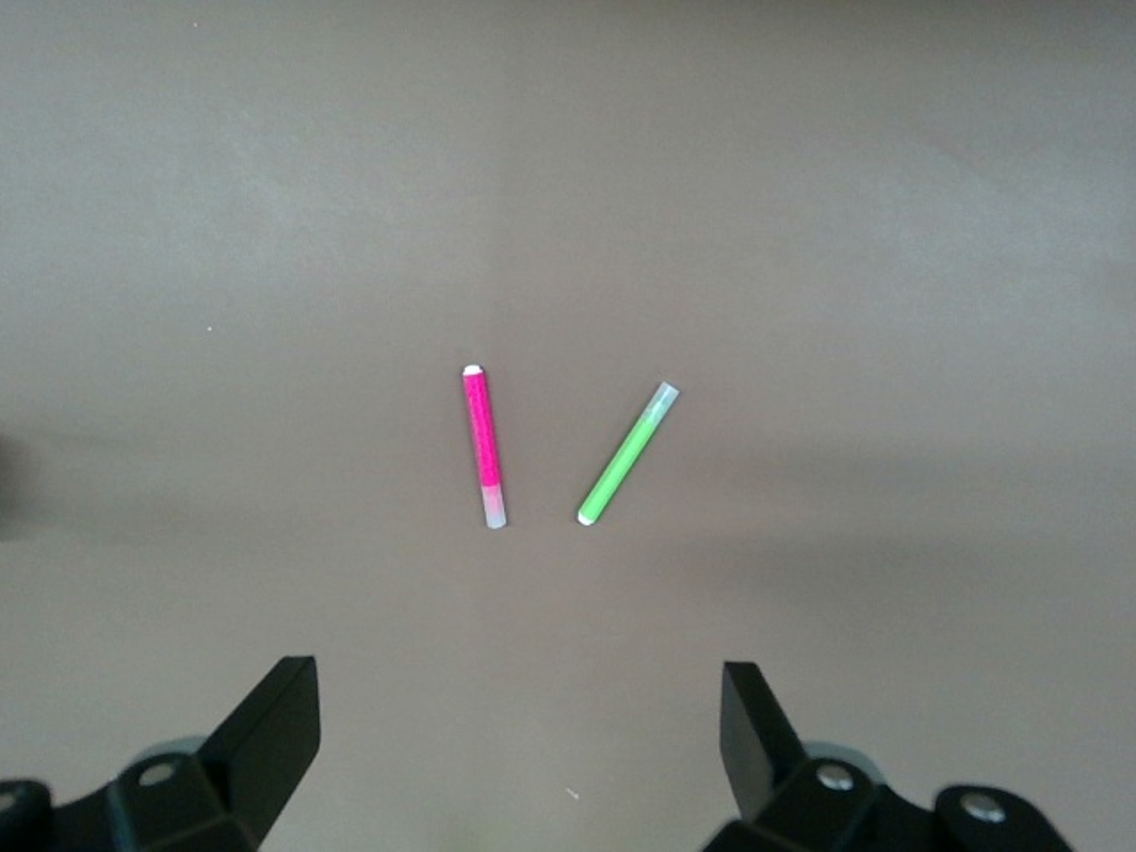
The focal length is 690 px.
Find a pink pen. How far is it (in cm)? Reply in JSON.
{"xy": [471, 377], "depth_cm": 54.0}
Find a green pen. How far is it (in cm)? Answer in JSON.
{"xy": [661, 403], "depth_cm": 54.5}
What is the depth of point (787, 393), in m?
0.552
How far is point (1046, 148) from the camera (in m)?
0.517
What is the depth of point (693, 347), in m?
0.545
